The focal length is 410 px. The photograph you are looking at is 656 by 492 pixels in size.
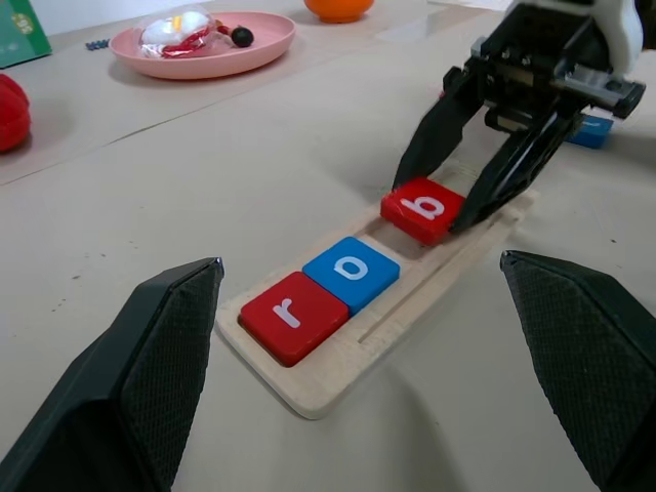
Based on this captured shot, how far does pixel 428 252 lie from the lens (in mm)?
188

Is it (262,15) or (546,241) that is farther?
(262,15)

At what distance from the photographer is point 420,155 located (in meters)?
0.20

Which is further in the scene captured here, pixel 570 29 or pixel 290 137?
pixel 290 137

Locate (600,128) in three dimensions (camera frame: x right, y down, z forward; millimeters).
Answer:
(175, -76, 256)

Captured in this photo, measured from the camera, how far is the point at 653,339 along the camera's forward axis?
0.200 ft

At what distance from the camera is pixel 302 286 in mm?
166

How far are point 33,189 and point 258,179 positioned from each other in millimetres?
142

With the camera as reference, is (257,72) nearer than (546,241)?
No

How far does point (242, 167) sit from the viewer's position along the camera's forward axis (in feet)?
0.83

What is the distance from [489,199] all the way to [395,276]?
0.05 metres

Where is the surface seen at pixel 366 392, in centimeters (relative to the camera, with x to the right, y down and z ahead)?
(1.3, 5.0, 13.8)

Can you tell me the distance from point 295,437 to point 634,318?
0.10m

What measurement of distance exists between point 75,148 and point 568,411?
32.8 centimetres

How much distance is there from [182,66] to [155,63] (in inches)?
1.10

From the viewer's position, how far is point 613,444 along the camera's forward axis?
0.06 metres

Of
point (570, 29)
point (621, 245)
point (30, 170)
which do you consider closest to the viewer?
point (570, 29)

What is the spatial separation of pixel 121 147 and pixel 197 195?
0.321 ft

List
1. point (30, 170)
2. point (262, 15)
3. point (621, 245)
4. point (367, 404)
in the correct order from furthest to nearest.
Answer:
point (262, 15), point (30, 170), point (621, 245), point (367, 404)

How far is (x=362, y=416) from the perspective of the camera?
0.433 ft

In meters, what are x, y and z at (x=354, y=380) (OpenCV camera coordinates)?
(0.009, 0.047, 0.141)

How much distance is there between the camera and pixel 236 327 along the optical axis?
0.520 feet

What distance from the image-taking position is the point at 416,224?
0.18 m
